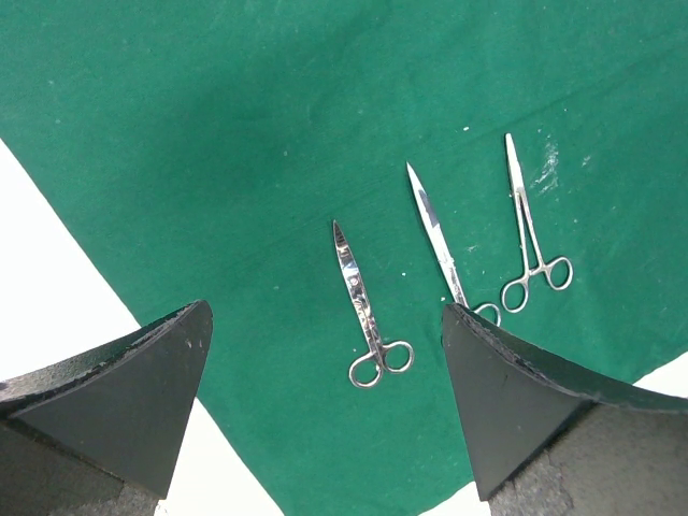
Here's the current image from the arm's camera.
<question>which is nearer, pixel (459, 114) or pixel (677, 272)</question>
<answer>Looks like pixel (459, 114).</answer>
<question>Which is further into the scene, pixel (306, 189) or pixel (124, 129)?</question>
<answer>The more distant is pixel (306, 189).</answer>
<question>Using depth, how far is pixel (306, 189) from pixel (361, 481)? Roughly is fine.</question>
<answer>Just about 24 centimetres.</answer>
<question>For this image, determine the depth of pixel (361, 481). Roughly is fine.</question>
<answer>Roughly 35 centimetres.</answer>
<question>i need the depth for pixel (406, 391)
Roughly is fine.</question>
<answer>Maybe 33 centimetres.</answer>
